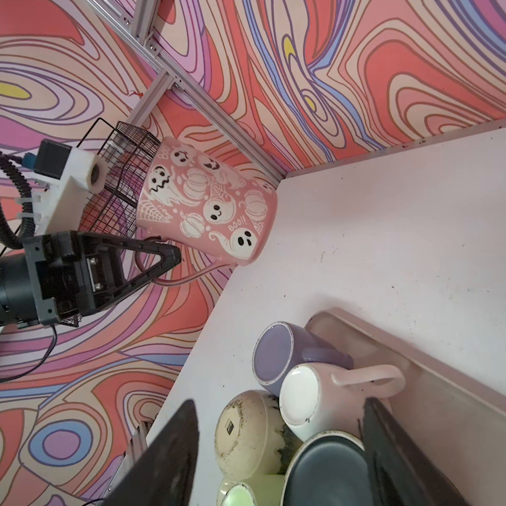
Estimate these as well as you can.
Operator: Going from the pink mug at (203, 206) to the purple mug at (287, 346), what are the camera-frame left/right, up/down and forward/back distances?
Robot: Right: 7.7cm, down: 14.2cm, forward: 8.9cm
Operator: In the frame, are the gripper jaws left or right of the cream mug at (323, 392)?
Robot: Left
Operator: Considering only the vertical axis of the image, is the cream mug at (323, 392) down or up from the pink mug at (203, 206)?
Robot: Down
